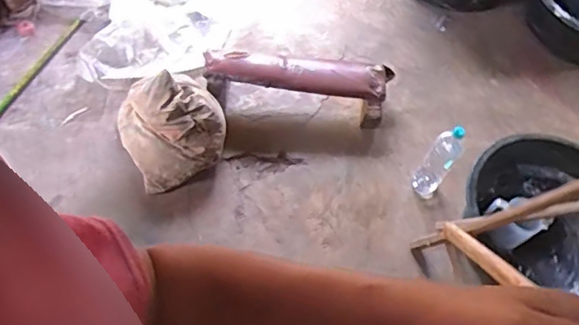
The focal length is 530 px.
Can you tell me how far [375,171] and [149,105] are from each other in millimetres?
771

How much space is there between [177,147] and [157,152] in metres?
0.079

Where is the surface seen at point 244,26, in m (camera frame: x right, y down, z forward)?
(-0.186, -0.565, 2.188)

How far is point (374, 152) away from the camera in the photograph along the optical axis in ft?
6.278

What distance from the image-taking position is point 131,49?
1.842m

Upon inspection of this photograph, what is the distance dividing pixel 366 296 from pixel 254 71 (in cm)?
153.0

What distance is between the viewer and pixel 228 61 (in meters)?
1.744

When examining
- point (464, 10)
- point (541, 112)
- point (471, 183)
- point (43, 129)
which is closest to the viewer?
point (471, 183)

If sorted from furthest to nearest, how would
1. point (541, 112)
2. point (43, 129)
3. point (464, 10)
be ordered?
point (464, 10)
point (541, 112)
point (43, 129)

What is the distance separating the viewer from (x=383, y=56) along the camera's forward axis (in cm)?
212.4

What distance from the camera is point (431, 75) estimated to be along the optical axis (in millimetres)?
2205

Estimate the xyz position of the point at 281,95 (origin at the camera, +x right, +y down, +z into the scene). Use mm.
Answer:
(-30, -244, 1918)

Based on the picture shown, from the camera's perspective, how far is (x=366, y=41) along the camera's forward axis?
6.960 ft

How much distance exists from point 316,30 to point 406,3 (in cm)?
42.0

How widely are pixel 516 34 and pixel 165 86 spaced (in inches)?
59.23

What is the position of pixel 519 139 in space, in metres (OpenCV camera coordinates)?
(0.727, -0.071, 1.660)

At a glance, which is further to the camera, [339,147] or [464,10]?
[464,10]

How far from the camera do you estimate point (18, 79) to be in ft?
6.000

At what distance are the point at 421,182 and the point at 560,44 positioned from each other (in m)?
0.941

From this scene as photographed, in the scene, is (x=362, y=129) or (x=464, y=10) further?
(x=464, y=10)

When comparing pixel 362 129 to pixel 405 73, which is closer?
pixel 362 129

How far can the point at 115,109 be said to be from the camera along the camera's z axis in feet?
6.073

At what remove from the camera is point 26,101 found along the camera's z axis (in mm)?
1821
